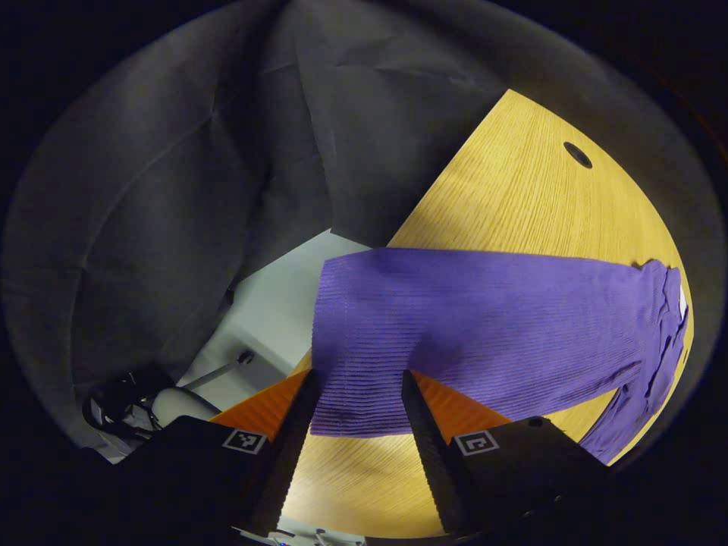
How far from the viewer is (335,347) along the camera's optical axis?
14.9 cm

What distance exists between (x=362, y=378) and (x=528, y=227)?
0.683 ft

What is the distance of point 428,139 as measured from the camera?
17.83 inches

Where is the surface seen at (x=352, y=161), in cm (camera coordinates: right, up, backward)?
(-3.0, 33.4, -57.6)

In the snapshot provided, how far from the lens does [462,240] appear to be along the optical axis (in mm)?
185

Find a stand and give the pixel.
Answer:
(126, 399)

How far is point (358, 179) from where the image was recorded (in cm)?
61.7

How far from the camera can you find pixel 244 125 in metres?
0.39

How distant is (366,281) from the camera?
165 millimetres

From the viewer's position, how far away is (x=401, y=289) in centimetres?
16.4

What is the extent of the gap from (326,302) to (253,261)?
2.404 ft

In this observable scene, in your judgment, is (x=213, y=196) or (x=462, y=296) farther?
(x=213, y=196)

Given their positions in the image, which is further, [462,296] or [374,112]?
[374,112]

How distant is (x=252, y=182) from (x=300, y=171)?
0.14 m

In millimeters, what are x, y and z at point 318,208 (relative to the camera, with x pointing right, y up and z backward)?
(-151, 244, -768)

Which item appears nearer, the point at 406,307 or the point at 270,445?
the point at 270,445

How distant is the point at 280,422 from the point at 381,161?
614 mm

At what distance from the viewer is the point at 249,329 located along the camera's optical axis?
828mm
